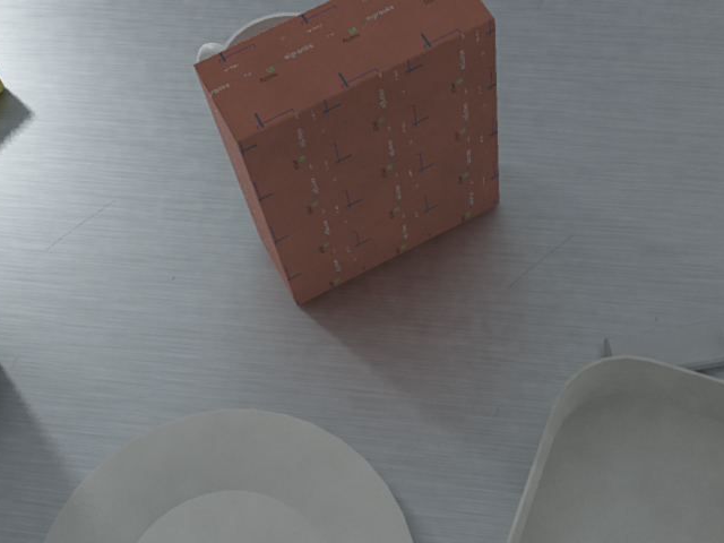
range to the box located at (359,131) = 0.714 m
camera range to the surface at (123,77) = 0.962 m
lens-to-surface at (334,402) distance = 0.815 m
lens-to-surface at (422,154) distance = 0.768 m
